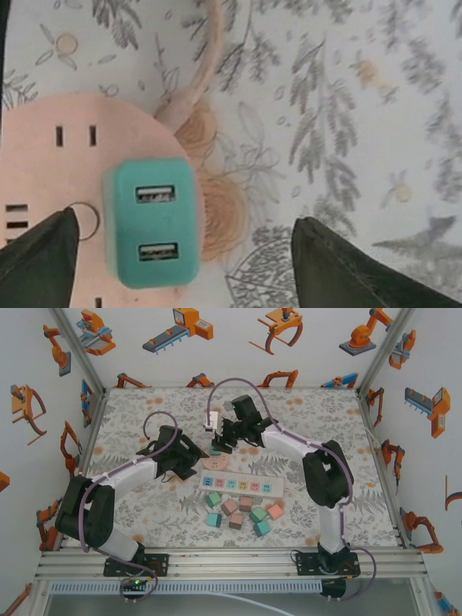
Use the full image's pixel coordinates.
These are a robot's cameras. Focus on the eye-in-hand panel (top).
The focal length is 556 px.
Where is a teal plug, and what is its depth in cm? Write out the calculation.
Position in the image: (152, 222)
Edges: (149, 159), (154, 287)
Size in pixels = √((154 − 149)² + (287 − 159)²) = 128 px
Physical size ≈ 4.0 cm
Depth = focal length × physical size / size in pixels = 556 × 4.0 / 128 = 17.4 cm
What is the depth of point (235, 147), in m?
0.260
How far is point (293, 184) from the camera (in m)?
0.266
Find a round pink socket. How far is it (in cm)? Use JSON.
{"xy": [20, 188], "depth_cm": 20.8}
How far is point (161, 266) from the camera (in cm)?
17.2
